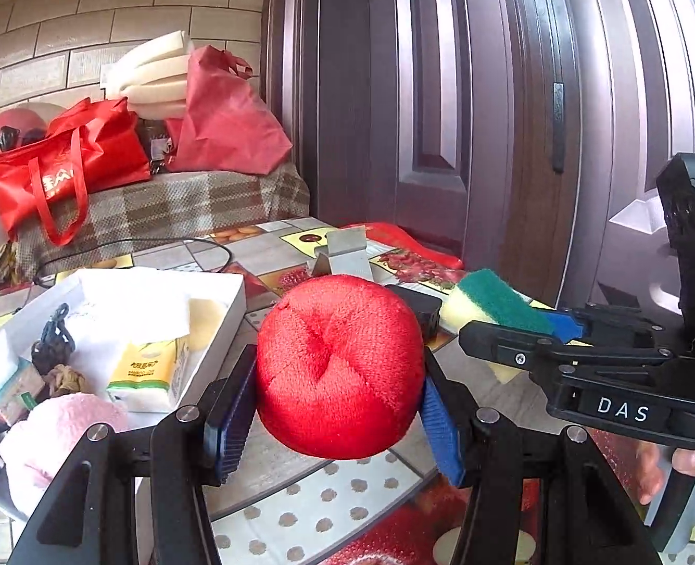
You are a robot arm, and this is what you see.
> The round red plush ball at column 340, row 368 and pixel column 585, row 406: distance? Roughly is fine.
Around 9cm
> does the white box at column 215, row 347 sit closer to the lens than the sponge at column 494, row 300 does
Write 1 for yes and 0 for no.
0
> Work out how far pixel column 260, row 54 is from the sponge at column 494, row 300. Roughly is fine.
Around 112cm
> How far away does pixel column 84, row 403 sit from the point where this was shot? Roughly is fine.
Around 13cm
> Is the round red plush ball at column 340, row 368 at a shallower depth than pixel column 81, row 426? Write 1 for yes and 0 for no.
1
